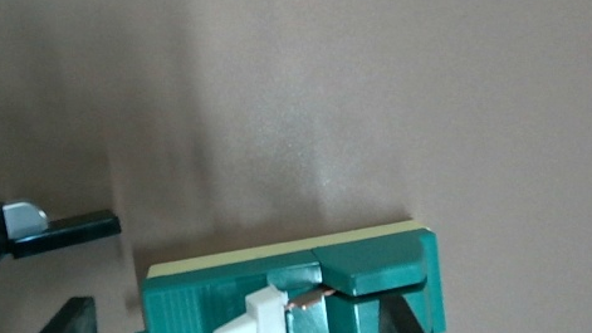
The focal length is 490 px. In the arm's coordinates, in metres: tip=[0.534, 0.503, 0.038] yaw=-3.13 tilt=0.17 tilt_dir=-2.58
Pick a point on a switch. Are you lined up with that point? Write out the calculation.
Switch: at (195, 332)
Going straight down, the gripper lands at: (236, 310)
Error right in the image ≈ -0.014 m
Error up in the image ≈ -0.013 m
Image right, in the arm's axes = (cos(yaw), sin(yaw)) = (cos(-3.13), sin(-3.13)) = (-1.000, -0.012)
Image up, in the arm's axes = (-sin(yaw), cos(yaw)) = (0.012, -1.000)
Move = error right * image right + error up * image up = -0.014 * (-1.000, -0.012) + (-0.013) * (0.012, -1.000) = (0.014, 0.013) m
Target = tip + move = (0.534, 0.503) + (0.014, 0.013) = (0.548, 0.516) m
Distance to move = sqrt(0.014^2 + 0.013^2) = 0.019 m
Lined up (within 0.02 m)? 0.019 < 0.02, so yes
